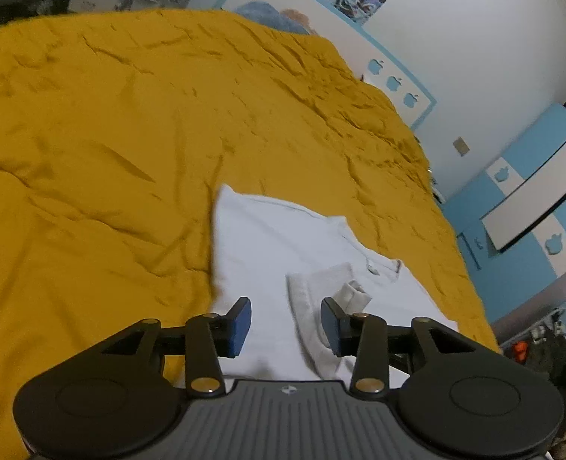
Question: Give the pixel coordinates of a white cotton T-shirt.
Answer: <279, 249>

Question: Which has more distance from the camera: the surface at <245, 59> or the surface at <139, 308>?
Answer: the surface at <245, 59>

Question: camera to the surface at <357, 190> distance pls
Roughly is fine. Don't use digits.
Answer: sixty-two centimetres

Question: Give the pixel coordinates of a rumpled mustard-yellow quilted bedspread.
Answer: <111, 137>

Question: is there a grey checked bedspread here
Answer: no

